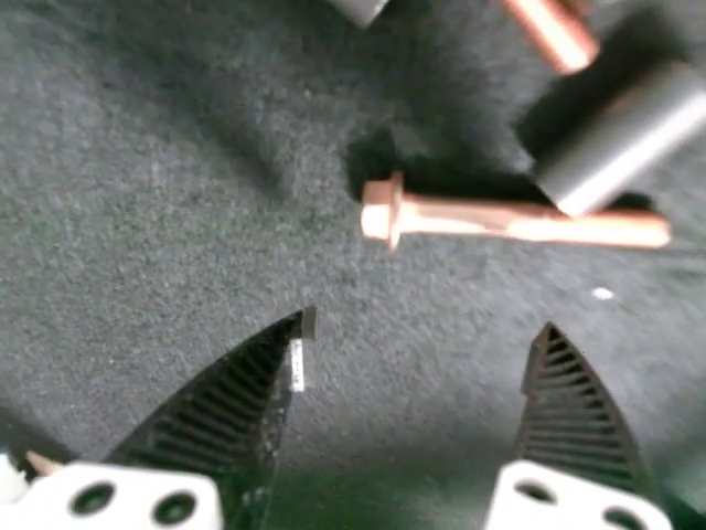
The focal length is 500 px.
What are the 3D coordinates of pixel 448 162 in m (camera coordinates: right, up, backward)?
(0.024, 0.026, -0.127)

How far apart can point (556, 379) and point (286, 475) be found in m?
0.15

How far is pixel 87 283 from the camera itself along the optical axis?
167 mm

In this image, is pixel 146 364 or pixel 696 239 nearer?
pixel 696 239

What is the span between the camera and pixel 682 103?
96mm

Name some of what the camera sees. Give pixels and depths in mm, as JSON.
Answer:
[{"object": "copper bolt", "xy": [509, 221], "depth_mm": 121}, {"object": "dark grey sleeve", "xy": [624, 139], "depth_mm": 104}]

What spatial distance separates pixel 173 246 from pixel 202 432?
78mm

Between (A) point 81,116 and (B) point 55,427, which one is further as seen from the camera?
(B) point 55,427

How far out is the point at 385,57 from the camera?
115mm

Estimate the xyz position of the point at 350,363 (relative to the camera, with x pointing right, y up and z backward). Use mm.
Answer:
(-1, -34, -170)

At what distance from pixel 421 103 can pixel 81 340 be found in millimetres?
149

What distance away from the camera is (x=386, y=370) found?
0.555 feet

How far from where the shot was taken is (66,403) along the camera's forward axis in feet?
0.68

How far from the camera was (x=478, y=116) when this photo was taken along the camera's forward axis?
0.12 m

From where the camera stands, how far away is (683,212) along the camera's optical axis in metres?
0.12

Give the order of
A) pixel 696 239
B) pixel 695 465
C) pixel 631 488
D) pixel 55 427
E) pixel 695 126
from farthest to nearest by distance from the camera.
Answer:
1. pixel 55 427
2. pixel 695 465
3. pixel 696 239
4. pixel 695 126
5. pixel 631 488

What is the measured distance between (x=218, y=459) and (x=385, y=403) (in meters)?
0.10

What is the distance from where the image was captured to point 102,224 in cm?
15.3
